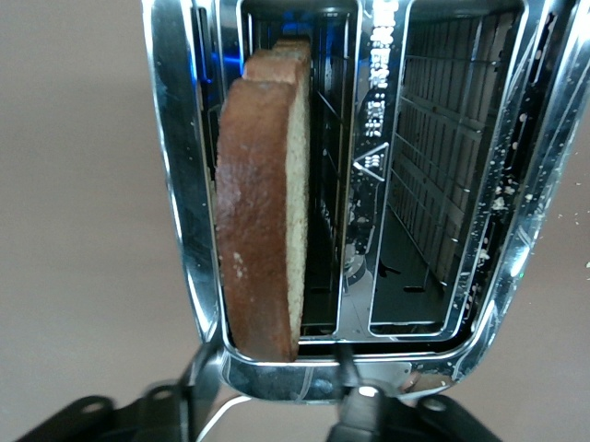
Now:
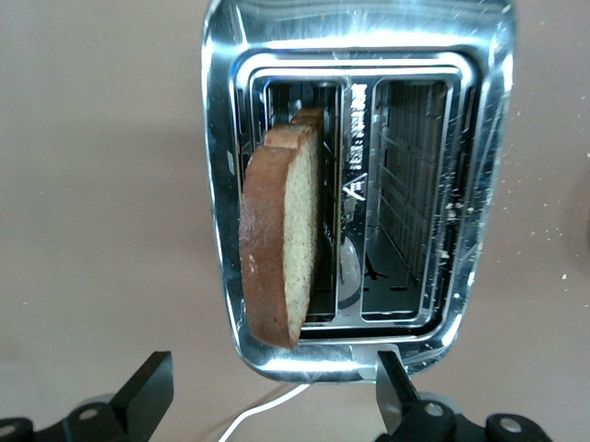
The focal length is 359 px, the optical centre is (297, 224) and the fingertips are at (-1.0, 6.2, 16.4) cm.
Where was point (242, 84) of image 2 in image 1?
[205, 1]
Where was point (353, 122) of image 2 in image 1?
[373, 63]
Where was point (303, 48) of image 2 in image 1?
out of view
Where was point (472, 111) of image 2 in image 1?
[549, 53]
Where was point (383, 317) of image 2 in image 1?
[396, 329]
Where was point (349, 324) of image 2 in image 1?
[355, 338]
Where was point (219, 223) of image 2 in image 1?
[178, 207]
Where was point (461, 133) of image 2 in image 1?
[528, 85]
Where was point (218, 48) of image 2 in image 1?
out of view
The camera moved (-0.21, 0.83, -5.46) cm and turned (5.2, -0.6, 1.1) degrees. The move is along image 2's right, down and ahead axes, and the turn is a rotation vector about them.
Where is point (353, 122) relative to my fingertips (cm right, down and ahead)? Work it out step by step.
Same point in image 1: (373, 63)
Lens distortion: small
With the camera's turn undone = (373, 63) rotated by (-5.2, 0.6, -1.1) degrees = (371, 99)
Shift in y = 99 - 122 = -23 px
Pixels from centre = 99 - 224 = -125 px
Depth = (focal length · move down - pixels from centre · move ahead) / shift = (359 · 0.83 - (-125) · (-5.46)) / (-23) = (297.97 - 682.5) / (-23) = -384.53 / (-23) = 16.7 cm
Right of the camera = (x - centre x) · depth / focal length = (353 - 297) · 16.7 / 359 = 2.6 cm
Down from the camera = (y - centre y) · depth / focal length = (122 - 224) · 16.7 / 359 = -4.7 cm
From the fingertips = (right, down, depth) - fingertips = (2.6, -4.7, 16.7) - (-1.0, 6.2, 16.4) = (3.6, -10.9, 0.3) cm
Between the fingers? no
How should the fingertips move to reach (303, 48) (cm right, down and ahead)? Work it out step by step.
Same point in image 1: out of view, so can't triangulate
Depth by eye ≈ 15.9 cm
Right of the camera = (x - centre x) · depth / focal length = (303 - 297) · 15.9 / 359 = 0.3 cm
Down from the camera = (y - centre y) · depth / focal length = (48 - 224) · 15.9 / 359 = -7.8 cm
From the fingertips = (right, down, depth) - fingertips = (0.3, -7.8, 15.9) - (-1.0, 6.2, 16.4) = (1.3, -14.0, -0.5) cm
Between the fingers? no
